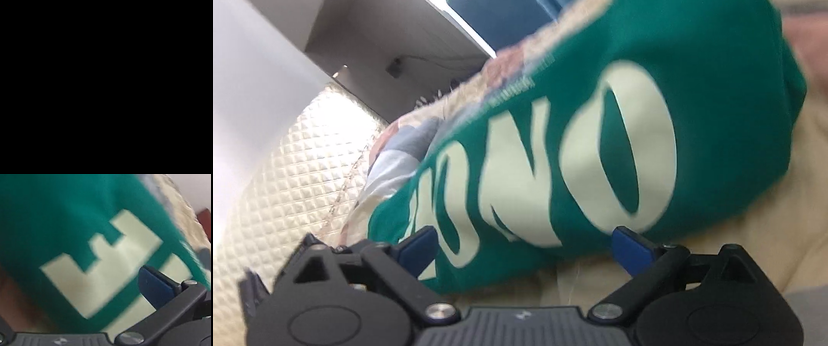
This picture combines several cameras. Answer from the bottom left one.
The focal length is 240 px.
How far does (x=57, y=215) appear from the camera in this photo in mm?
186

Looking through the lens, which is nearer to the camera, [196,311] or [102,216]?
[196,311]

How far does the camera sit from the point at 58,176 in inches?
7.30

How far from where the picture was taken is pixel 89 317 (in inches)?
7.69

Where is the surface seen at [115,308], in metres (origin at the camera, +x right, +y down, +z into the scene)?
(0.009, 0.041, 0.202)

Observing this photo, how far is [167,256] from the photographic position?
9.49 inches

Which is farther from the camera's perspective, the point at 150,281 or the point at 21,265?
the point at 21,265

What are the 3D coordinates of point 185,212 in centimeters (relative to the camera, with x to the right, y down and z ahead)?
(27.4, -14.9, 77.6)

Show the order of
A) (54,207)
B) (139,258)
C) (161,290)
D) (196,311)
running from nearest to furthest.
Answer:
(196,311) → (161,290) → (54,207) → (139,258)

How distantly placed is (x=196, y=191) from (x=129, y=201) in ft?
8.20

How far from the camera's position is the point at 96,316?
0.20m

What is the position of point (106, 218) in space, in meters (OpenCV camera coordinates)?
(0.001, -0.037, 0.216)

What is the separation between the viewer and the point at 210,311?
0.321 ft

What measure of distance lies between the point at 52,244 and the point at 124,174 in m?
0.12

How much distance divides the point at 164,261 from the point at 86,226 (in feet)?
0.30

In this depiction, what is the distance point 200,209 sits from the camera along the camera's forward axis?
257.1cm

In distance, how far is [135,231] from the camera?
234 millimetres

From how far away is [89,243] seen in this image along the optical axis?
7.68 inches

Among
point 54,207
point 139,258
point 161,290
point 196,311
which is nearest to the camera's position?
point 196,311

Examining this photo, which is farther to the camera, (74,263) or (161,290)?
(74,263)

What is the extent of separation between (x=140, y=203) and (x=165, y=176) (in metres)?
0.56

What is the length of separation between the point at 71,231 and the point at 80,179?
46 millimetres

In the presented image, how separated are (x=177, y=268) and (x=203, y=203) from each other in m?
2.57
